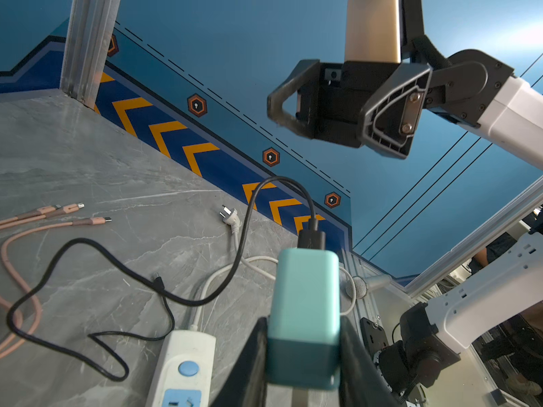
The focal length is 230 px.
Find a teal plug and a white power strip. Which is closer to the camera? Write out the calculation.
Teal plug: pixel (305, 308), depth ≈ 8.6 cm
White power strip: pixel (181, 383), depth ≈ 22.3 cm
Compare the depths: 8.6 < 22.3
Answer: teal plug
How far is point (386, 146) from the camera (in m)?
0.178
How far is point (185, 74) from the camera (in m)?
0.491
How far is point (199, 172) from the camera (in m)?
0.593
